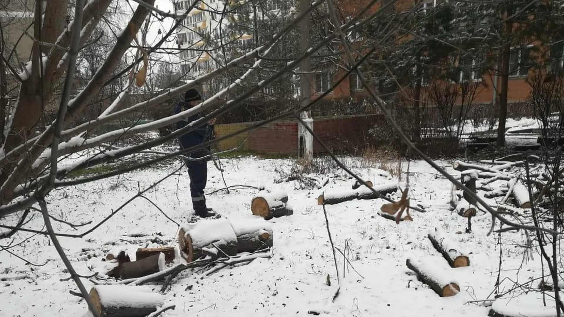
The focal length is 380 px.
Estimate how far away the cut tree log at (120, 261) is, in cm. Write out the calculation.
Edges: (118, 252), (118, 277)
Physical size ≈ 28.0 cm
Size in pixels = 277 - 252 = 25 px
Depth = focal length * physical size / size in pixels = 380 * 28.0 / 25 = 425.6 cm
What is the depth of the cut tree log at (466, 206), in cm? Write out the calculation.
Edges: (457, 202), (476, 215)
Physical size ≈ 31.8 cm
Size in pixels = sqrt((476 - 457)^2 + (215 - 202)^2) = 23 px
Depth = focal length * physical size / size in pixels = 380 * 31.8 / 23 = 525.4 cm
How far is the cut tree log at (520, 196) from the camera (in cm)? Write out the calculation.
Edges: (516, 182), (528, 208)
Physical size ≈ 38.8 cm
Size in pixels = sqrt((528 - 516)^2 + (208 - 182)^2) = 29 px
Depth = focal length * physical size / size in pixels = 380 * 38.8 / 29 = 508.4 cm
